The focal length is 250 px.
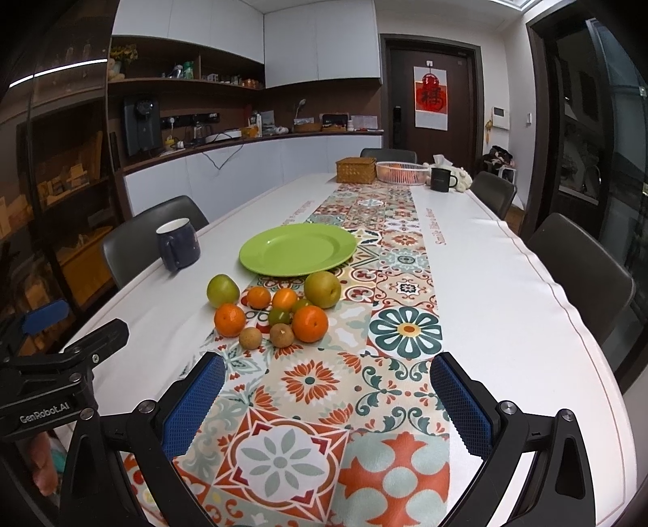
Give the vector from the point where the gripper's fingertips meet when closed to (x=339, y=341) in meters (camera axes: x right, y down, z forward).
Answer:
(0.012, 0.035, 0.151)

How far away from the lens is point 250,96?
1.875 metres

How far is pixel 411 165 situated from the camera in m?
1.109

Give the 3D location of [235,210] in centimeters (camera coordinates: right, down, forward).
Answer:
(-30.5, -22.8, 76.4)

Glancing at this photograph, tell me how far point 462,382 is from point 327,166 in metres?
2.182

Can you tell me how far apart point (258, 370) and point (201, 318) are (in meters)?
0.135

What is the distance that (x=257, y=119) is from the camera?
5.373ft

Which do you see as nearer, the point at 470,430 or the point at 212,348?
the point at 470,430

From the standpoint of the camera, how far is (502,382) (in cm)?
20.7

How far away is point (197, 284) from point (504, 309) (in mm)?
502

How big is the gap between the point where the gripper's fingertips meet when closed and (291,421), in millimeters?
119

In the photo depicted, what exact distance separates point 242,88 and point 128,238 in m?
1.889

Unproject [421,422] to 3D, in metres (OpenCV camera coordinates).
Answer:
(0.084, 0.128, 0.186)

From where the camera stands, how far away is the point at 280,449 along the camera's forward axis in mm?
173

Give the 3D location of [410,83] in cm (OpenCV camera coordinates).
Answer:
(79.8, -188.3, 175.8)

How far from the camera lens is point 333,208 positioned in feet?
2.333

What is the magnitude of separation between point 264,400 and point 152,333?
0.213 m

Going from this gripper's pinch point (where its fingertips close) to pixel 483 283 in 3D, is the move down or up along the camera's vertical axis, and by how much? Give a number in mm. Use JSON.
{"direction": "up", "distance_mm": 30}

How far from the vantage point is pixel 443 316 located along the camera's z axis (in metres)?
0.304

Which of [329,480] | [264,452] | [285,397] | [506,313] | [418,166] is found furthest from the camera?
[418,166]

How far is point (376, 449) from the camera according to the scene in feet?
0.560

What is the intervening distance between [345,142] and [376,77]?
0.643 meters

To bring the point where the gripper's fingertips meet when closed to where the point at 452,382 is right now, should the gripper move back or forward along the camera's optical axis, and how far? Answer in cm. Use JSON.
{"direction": "back", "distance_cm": 4.5}

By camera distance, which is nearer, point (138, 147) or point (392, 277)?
point (392, 277)

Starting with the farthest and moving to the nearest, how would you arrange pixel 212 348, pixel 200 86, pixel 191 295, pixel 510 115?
pixel 510 115
pixel 200 86
pixel 191 295
pixel 212 348

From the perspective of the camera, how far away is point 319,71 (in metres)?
1.539
